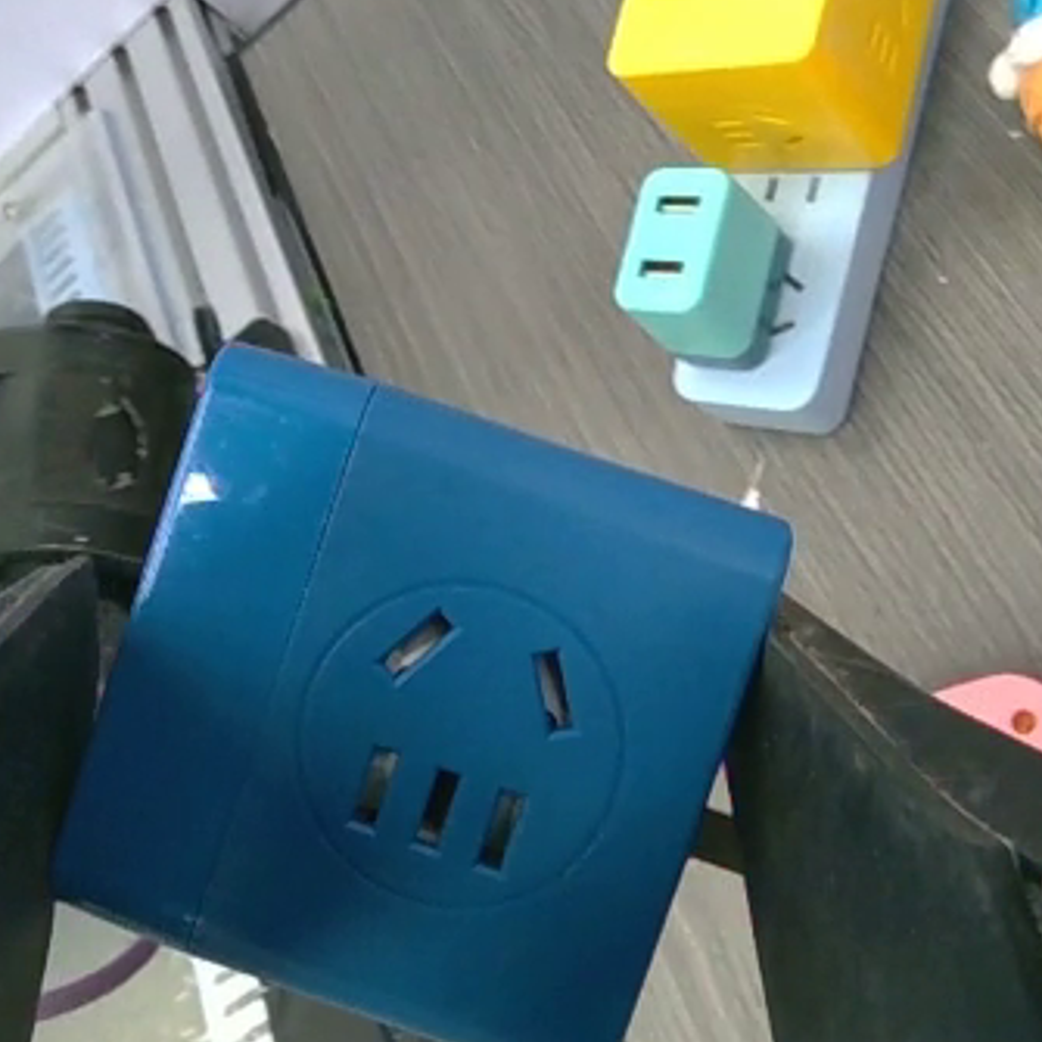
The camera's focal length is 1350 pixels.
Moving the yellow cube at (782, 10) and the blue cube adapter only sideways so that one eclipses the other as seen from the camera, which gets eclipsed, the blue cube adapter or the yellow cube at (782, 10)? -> The yellow cube
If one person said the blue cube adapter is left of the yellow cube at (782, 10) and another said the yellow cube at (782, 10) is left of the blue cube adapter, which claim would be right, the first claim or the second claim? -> The first claim
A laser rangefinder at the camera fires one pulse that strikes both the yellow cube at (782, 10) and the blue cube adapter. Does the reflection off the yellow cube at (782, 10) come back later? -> Yes
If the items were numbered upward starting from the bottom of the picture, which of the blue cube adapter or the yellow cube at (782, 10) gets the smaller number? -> The blue cube adapter
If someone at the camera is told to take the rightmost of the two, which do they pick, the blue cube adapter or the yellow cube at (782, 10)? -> The yellow cube
